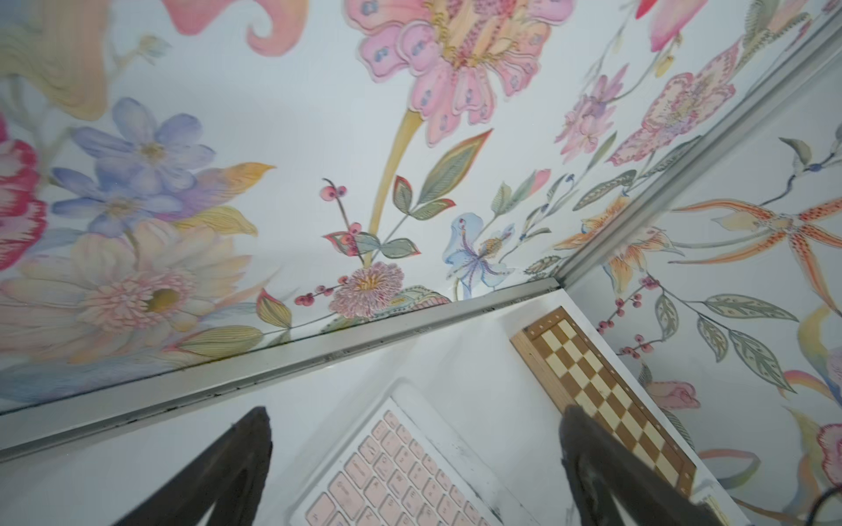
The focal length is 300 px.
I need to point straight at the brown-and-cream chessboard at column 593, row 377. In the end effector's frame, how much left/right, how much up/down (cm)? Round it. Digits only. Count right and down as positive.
[24, 23]

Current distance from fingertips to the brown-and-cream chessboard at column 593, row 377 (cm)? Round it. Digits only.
40

